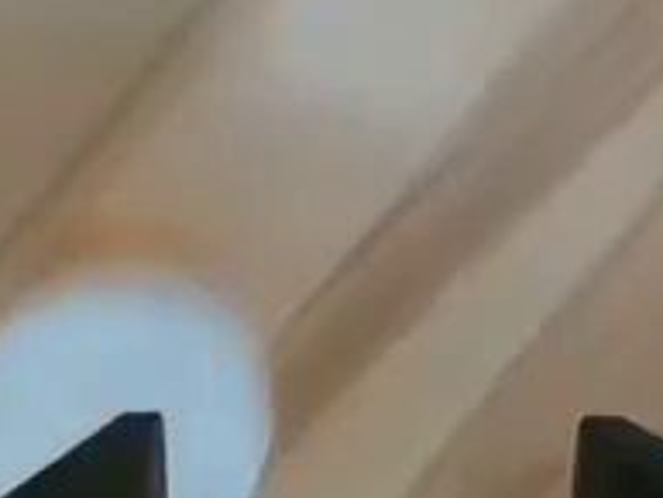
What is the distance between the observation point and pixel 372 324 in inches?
9.33

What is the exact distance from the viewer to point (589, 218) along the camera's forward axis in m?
0.241

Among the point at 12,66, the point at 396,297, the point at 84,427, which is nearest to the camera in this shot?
the point at 84,427

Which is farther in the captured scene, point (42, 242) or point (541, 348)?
point (541, 348)

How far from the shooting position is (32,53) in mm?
211

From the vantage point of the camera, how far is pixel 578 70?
0.765 ft

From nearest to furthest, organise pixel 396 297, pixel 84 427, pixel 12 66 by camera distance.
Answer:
1. pixel 84 427
2. pixel 12 66
3. pixel 396 297

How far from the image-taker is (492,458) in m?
0.249

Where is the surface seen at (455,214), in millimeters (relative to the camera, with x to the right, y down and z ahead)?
(25, -7, 235)

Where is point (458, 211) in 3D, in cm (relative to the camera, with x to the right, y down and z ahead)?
(2.6, -0.8, 23.5)

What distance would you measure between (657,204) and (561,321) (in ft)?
0.106

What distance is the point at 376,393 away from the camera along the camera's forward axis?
0.789 feet

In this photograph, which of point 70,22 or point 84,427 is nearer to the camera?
point 84,427

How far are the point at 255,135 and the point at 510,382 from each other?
79 millimetres

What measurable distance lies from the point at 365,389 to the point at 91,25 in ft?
0.310

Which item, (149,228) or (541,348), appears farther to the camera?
(541,348)

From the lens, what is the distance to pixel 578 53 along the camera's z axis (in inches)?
9.15

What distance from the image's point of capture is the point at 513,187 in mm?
236

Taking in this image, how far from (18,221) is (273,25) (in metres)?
0.063

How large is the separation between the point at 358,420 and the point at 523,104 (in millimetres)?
75

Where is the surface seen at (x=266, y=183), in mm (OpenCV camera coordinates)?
(-13, -13, 225)

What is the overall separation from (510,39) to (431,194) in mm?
35

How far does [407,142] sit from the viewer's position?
22.9cm
